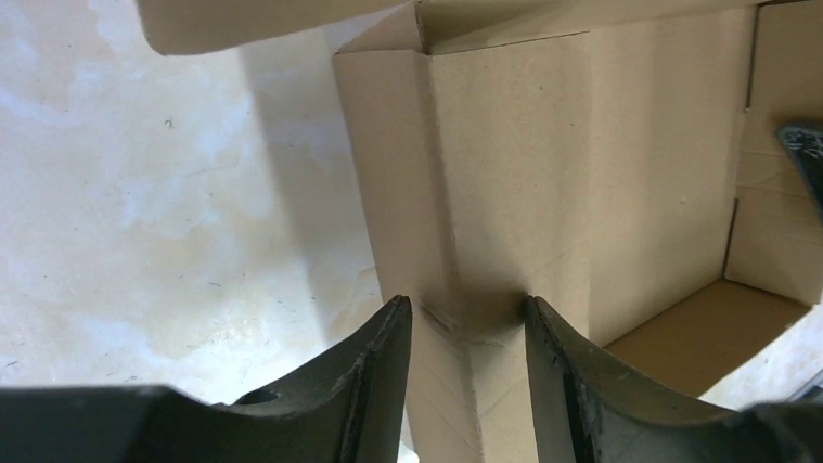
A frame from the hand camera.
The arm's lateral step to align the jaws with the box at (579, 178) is 3.6 cm right.
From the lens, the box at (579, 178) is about 15.2 cm away.
